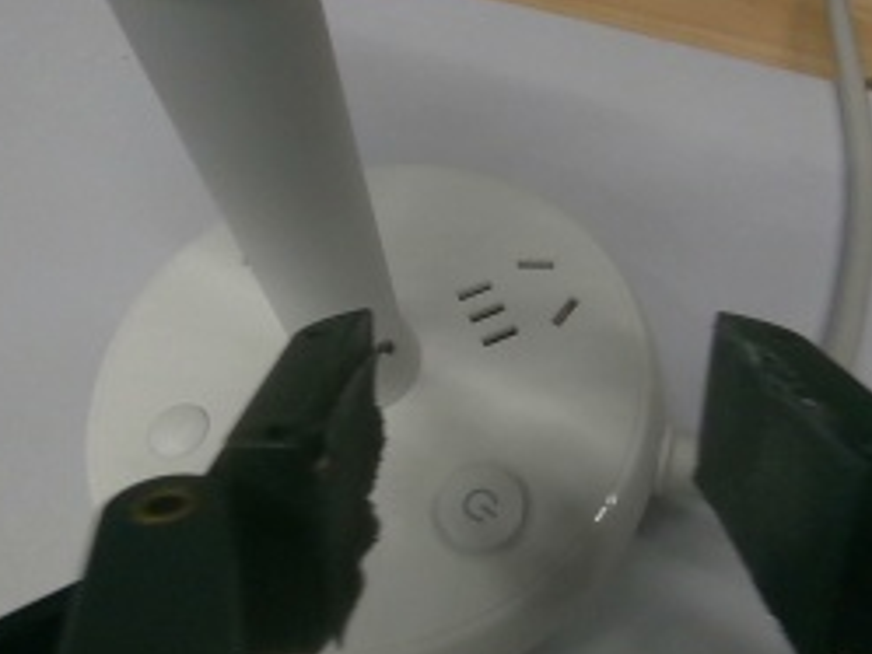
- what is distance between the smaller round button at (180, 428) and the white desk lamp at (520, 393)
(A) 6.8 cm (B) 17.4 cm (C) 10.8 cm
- A
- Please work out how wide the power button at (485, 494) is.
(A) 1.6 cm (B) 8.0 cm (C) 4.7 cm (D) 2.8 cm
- A
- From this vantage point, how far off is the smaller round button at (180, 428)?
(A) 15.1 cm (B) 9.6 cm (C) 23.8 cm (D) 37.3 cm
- A
